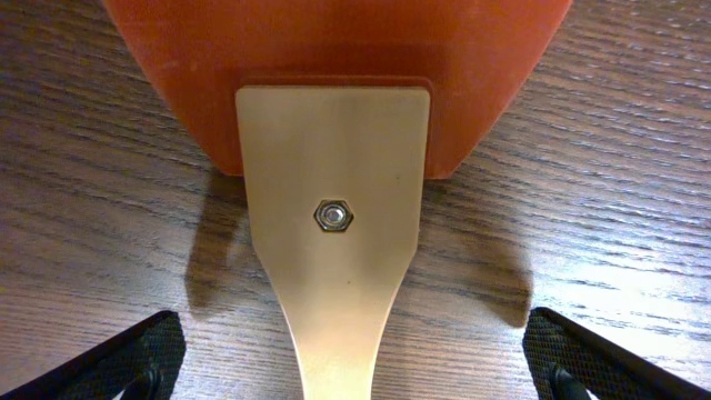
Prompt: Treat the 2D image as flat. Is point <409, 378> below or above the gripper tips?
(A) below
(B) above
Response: (A)

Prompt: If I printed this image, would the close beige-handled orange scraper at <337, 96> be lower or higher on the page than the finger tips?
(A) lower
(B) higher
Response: (B)

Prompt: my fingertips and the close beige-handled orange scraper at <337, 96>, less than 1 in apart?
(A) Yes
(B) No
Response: (B)

